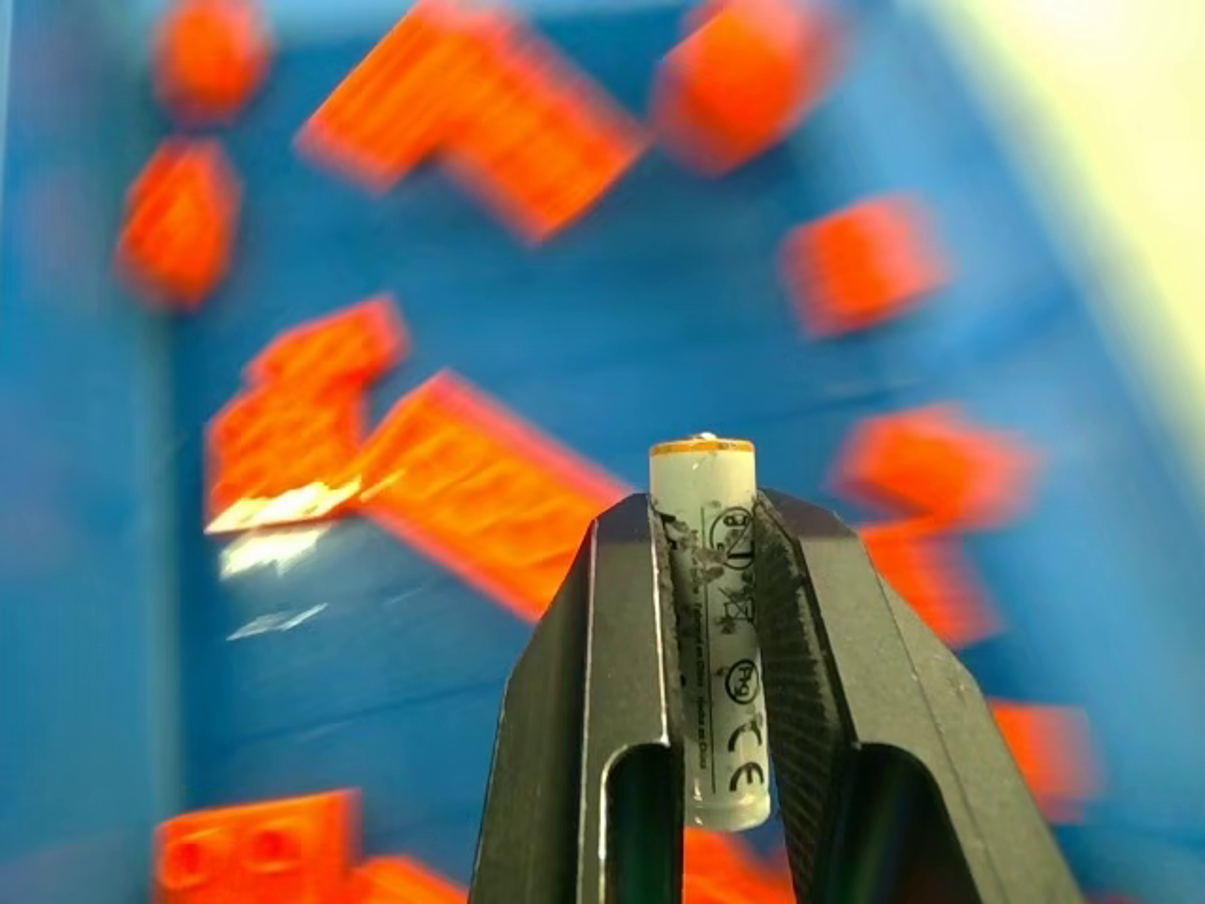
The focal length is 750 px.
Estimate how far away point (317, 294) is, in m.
0.188
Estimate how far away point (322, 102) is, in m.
0.206
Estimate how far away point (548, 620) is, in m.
0.074
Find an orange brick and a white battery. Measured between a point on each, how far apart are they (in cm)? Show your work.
Orange brick: pixel (479, 490), depth ≈ 16.9 cm
White battery: pixel (701, 475), depth ≈ 9.5 cm
Difference across the image ≈ 4.0 cm
Depth difference = 16.9 - 9.5 = 7.4 cm
Total distance = sqrt(difference across the image^2 + depth difference^2) = sqrt(4.0^2 + 7.4^2) = 8.4 cm
